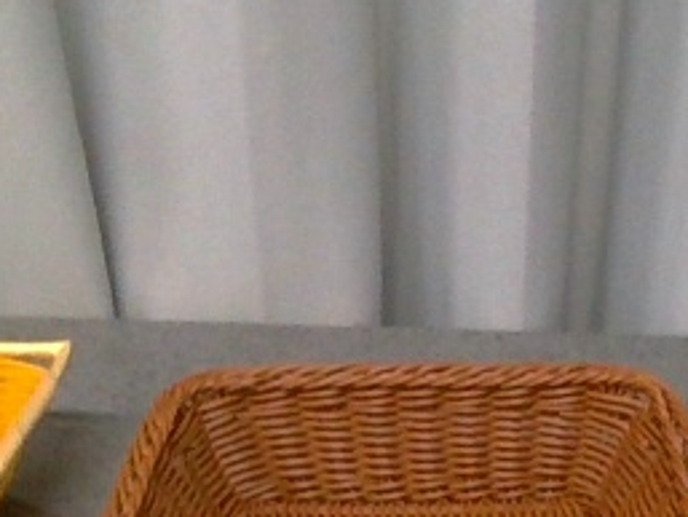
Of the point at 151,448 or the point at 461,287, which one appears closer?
the point at 151,448

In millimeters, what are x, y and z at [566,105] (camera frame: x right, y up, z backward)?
(133, 90, -637)

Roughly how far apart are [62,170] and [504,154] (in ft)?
0.870

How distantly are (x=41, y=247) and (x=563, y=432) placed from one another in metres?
0.362

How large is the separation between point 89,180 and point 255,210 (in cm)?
10.9

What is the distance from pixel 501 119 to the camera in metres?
0.630

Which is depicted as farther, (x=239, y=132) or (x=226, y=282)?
(x=226, y=282)

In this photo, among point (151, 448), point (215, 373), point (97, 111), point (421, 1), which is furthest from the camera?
point (97, 111)

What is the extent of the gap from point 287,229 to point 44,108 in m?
0.155

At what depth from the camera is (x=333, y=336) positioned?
696 millimetres

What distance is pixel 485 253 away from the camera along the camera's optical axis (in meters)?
0.675

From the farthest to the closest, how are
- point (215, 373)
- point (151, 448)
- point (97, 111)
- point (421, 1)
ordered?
point (97, 111), point (421, 1), point (215, 373), point (151, 448)

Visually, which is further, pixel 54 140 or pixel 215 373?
pixel 54 140

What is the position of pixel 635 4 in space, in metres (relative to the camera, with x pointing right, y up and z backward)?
(0.171, 0.148, -0.623)

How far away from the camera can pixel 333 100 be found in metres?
0.632

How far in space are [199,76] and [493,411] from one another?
26.4 centimetres

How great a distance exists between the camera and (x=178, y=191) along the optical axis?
673mm

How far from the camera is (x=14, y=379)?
560mm

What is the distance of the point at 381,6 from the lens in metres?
0.626

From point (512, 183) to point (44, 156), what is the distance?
10.97 inches

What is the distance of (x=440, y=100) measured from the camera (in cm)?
64.2

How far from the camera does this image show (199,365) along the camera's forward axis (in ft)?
2.190

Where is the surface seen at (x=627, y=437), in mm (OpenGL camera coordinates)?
(134, -85, -489)
